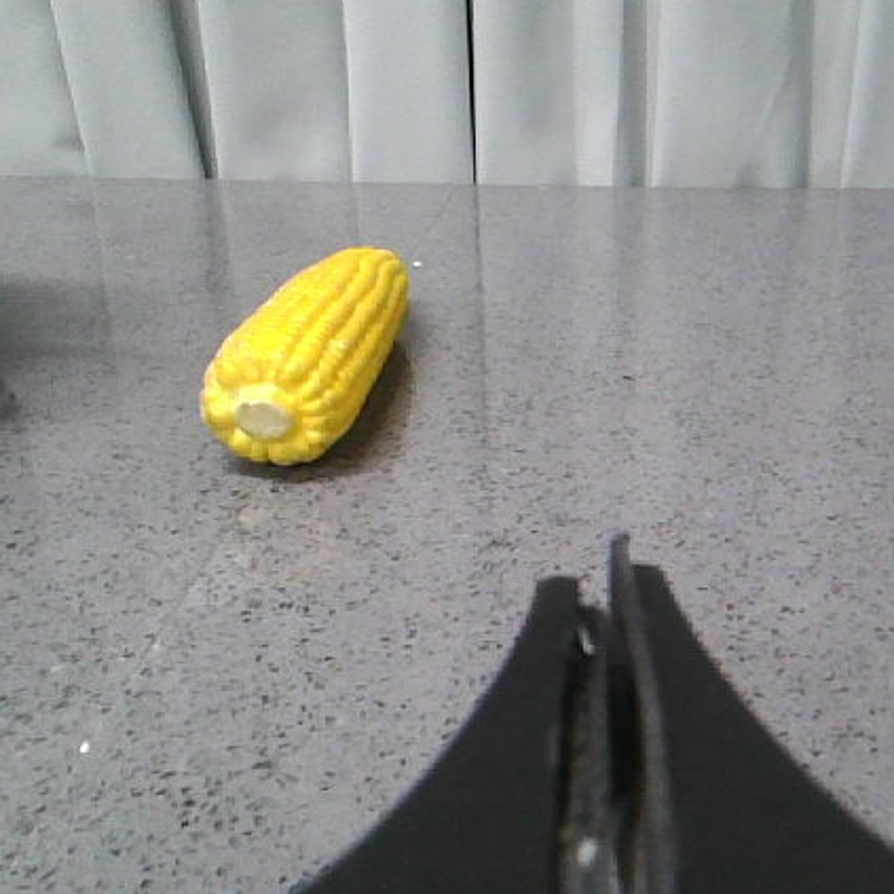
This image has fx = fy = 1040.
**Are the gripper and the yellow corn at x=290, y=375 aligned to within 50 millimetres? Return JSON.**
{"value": false}

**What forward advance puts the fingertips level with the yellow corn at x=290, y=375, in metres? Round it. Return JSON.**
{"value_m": 0.22}

